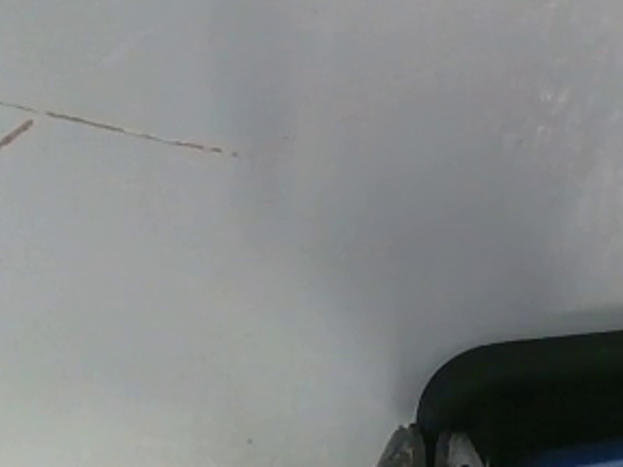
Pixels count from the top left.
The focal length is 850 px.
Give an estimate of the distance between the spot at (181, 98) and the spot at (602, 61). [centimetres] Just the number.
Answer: 6.4
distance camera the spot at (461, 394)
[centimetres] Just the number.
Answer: 14.3
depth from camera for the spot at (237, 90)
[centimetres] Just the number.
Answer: 12.9
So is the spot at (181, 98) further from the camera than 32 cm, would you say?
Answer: No
